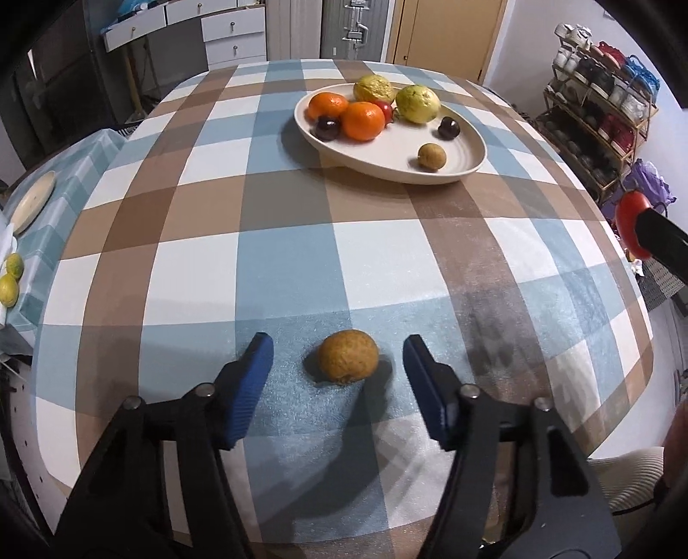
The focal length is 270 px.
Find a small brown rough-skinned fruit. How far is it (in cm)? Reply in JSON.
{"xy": [347, 356], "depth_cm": 11.2}
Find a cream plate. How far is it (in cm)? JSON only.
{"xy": [388, 158], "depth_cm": 22.6}
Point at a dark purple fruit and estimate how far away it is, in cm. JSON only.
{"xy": [450, 129], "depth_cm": 24.6}
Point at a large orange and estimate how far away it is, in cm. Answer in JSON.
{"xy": [361, 119], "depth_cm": 21.2}
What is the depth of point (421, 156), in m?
0.211
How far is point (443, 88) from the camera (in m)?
0.387
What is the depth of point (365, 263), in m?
0.168
